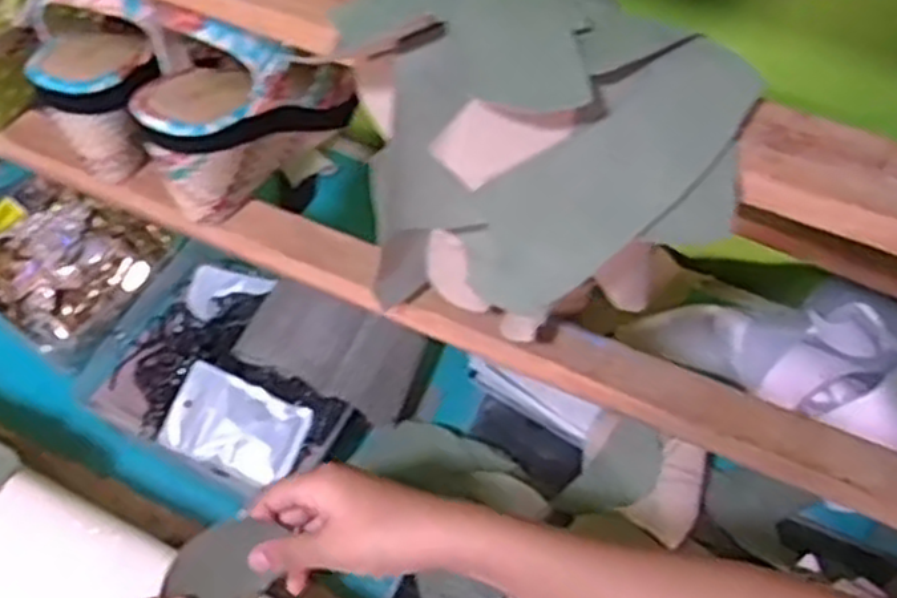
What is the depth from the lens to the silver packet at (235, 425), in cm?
69.2
